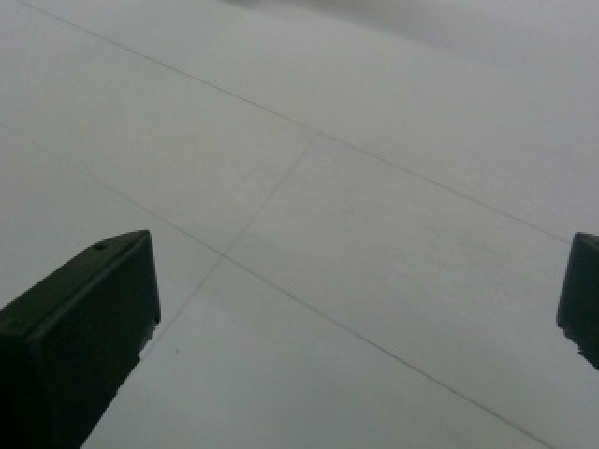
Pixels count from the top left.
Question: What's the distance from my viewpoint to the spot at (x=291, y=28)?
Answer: 28.8 centimetres

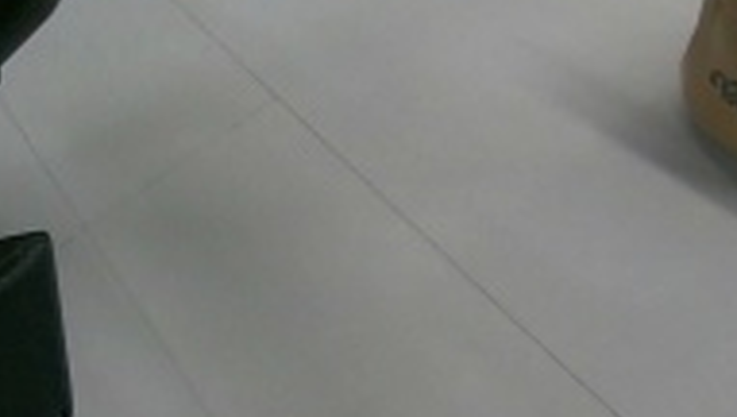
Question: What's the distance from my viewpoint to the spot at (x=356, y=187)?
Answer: 31.2 centimetres

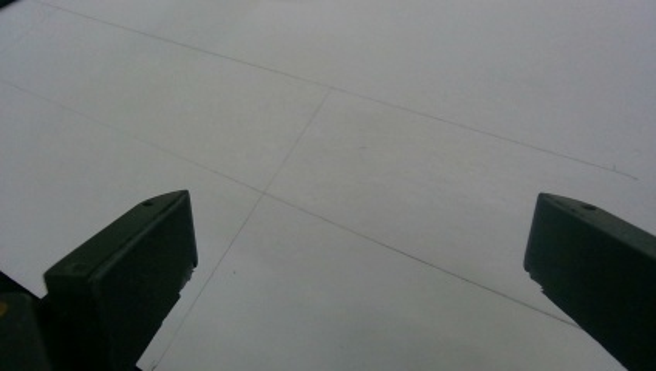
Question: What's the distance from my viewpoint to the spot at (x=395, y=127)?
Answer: 21.8 centimetres

